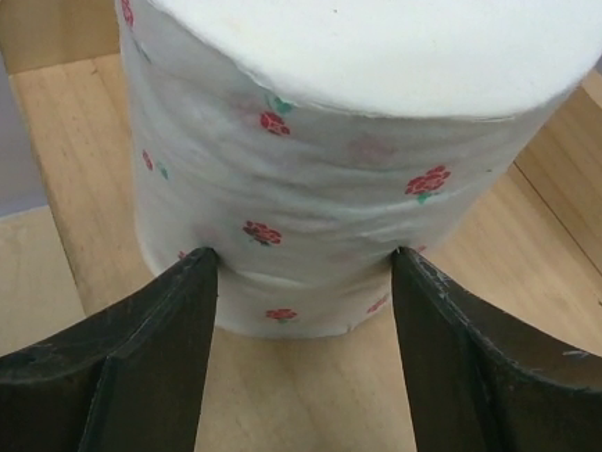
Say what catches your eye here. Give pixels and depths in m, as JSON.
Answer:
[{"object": "wooden shelf", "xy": [519, 268], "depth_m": 0.215}, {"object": "dotted paper towel roll", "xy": [353, 101], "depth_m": 0.083}]

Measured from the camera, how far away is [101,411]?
0.07 m

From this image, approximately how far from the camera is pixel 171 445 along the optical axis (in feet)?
0.34

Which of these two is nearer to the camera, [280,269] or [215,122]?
[215,122]

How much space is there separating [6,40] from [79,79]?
0.03 metres

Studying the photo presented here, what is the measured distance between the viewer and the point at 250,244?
127 millimetres

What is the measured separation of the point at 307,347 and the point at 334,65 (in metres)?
0.12

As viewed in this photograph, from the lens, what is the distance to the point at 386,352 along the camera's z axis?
0.610 feet

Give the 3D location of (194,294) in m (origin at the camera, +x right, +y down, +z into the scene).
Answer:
(-0.023, 0.015, 0.120)

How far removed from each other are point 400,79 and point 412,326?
0.190 ft

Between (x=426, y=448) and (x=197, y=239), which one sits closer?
(x=426, y=448)

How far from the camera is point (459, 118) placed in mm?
87

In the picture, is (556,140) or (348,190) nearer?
(348,190)

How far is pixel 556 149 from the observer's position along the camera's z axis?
215 mm

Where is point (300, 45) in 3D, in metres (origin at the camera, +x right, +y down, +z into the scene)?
(0.000, -0.029, 0.085)

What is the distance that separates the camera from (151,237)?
16.0 cm

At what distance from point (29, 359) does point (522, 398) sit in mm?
63

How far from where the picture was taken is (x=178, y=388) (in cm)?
10.6
